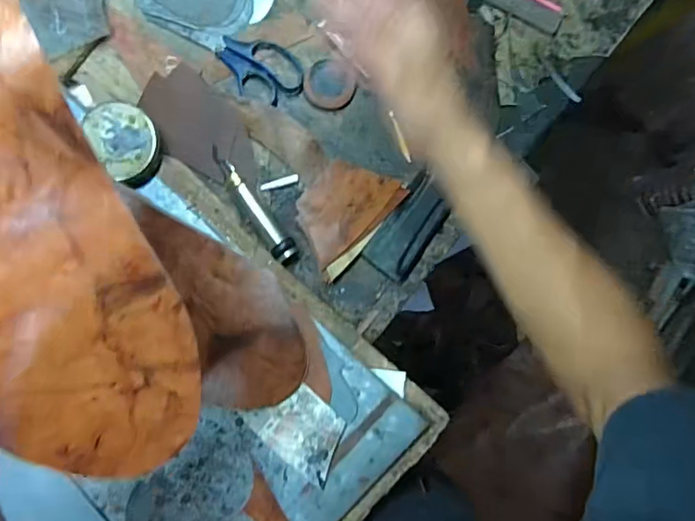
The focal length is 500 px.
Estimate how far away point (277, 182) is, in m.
0.54
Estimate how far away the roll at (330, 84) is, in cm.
54.7
